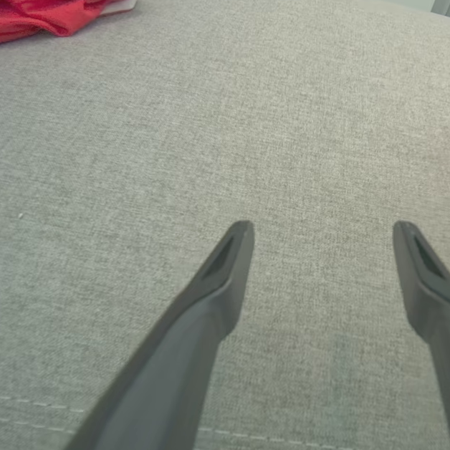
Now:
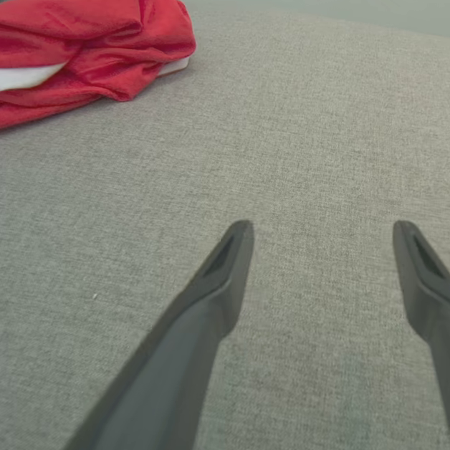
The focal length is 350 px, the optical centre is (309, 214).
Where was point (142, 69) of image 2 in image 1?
[83, 4]
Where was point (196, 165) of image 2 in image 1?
[136, 98]
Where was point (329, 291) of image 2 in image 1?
[265, 217]
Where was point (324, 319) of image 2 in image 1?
[259, 241]
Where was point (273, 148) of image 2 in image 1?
[218, 87]
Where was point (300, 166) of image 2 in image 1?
[244, 104]
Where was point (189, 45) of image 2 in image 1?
out of view
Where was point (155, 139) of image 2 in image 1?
[93, 72]
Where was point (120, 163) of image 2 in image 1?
[54, 92]
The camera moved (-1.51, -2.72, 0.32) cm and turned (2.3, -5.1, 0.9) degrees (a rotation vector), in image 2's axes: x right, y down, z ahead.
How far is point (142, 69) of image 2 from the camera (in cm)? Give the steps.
In image 1: (83, 4)
Lens distortion: too large to triangulate
Estimated depth ≈ 23.5 cm
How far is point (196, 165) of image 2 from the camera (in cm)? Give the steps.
In image 1: (136, 98)
Lens distortion: small
With the camera's turn undone = (136, 98) rotated by (-2.3, 5.1, -0.9) degrees = (173, 120)
Parallax in y = 120 - 165 = -45 px
Pixels from centre = 120 - 214 = -94 px
Depth = (focal length * move down - pixels from centre * move ahead) / parallax = (350 * (-2.72) - (-94) * 0.32) / (-45) = (-952 - (-30.08)) / (-45) = -921.92 / (-45) = 20.5 cm
